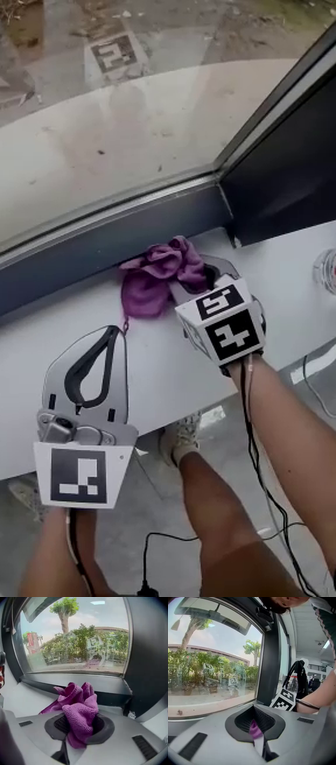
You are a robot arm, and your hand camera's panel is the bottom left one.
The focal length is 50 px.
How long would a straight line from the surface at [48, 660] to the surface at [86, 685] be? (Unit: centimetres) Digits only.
22.9
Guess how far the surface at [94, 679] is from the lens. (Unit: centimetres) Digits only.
13.4
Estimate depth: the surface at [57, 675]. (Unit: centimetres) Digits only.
17.9
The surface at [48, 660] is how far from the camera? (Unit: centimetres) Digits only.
19.9
